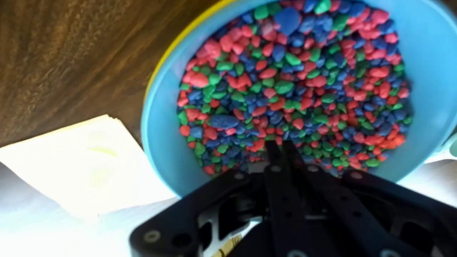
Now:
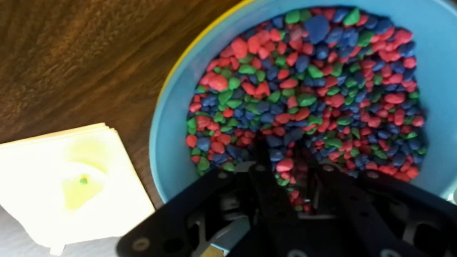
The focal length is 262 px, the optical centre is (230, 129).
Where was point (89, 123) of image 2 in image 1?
[94, 116]
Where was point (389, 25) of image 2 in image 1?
[363, 8]
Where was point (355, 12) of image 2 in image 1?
[325, 0]
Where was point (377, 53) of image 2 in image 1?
[356, 31]
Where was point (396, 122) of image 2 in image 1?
[381, 95]
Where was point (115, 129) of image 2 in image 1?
[118, 119]
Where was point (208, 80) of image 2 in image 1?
[190, 78]
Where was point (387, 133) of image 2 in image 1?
[373, 105]
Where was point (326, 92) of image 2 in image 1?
[306, 76]
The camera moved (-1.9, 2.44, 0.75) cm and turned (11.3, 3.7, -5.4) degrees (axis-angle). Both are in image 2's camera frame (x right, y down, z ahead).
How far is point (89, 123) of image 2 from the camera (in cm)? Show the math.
Same point in image 1: (94, 116)
Lens distortion: small
Without the rotation = (94, 116) rotated by (-11.3, -3.7, 5.4) degrees = (70, 154)
Disparity in y = 154 − 123 = 31 px
Pixels from centre = 154 − 129 = 25 px
Depth = (focal length × move down − pixels from centre × move ahead) ÷ disparity = (262 × 2.44 − 25 × 0.75) ÷ 31 = (639.28 − 18.75) ÷ 31 = 620.53 ÷ 31 = 20.0 cm
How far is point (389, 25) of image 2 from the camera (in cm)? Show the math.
Same point in image 1: (363, 8)
Lens distortion: small
Without the rotation = (363, 8) rotated by (-11.3, -3.7, 5.4) degrees = (342, 79)
Disparity in y = 79 − 25 = 54 px
Pixels from centre = 79 − 129 = -50 px
Depth = (focal length × move down − pixels from centre × move ahead) ÷ disparity = (262 × 2.44 − (-50) × 0.75) ÷ 54 = (639.28 − (-37.5)) ÷ 54 = 676.78 ÷ 54 = 12.5 cm
